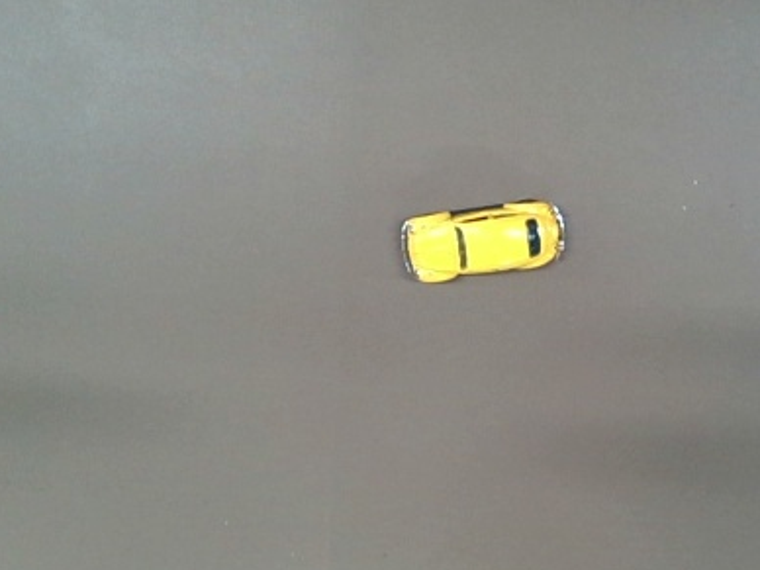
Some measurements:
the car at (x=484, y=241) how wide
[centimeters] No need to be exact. Somewhere near 4 centimeters.
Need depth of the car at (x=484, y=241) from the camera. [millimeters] Estimated at 514 millimeters.
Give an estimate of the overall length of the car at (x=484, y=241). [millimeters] About 114 millimeters.
